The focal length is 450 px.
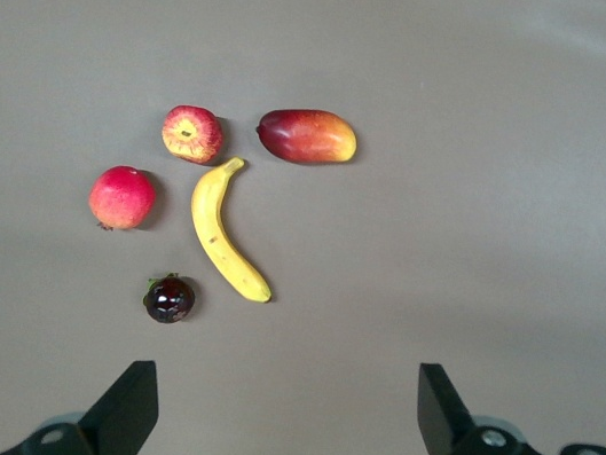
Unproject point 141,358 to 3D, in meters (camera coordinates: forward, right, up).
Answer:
(0.632, -0.227, -0.183)

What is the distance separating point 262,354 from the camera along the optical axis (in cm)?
61.1

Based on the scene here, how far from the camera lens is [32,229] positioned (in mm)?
630

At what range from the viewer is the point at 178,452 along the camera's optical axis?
0.636m

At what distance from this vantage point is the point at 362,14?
1.835 feet

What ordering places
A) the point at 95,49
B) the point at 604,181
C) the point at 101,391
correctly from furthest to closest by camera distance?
the point at 101,391
the point at 95,49
the point at 604,181

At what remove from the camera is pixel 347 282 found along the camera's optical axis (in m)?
0.591

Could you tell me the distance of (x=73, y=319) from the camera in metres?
0.636

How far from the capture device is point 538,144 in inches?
21.72

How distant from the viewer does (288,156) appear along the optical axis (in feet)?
1.783

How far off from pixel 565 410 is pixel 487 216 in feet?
0.910

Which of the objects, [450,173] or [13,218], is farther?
[13,218]

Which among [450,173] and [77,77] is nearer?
[450,173]

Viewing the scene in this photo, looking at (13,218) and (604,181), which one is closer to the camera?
(604,181)

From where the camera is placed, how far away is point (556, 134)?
0.548 m

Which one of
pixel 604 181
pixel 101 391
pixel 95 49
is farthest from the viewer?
pixel 101 391

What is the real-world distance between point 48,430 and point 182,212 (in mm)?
515

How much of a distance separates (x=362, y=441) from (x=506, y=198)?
0.378 metres

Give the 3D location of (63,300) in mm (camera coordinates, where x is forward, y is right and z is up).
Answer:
(635, -338, -103)

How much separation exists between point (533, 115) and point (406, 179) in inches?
7.04

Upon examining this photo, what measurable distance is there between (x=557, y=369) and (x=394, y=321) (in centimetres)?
22.0

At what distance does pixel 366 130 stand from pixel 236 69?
18.8cm

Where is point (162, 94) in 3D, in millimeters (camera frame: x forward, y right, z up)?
(595, -189, 178)
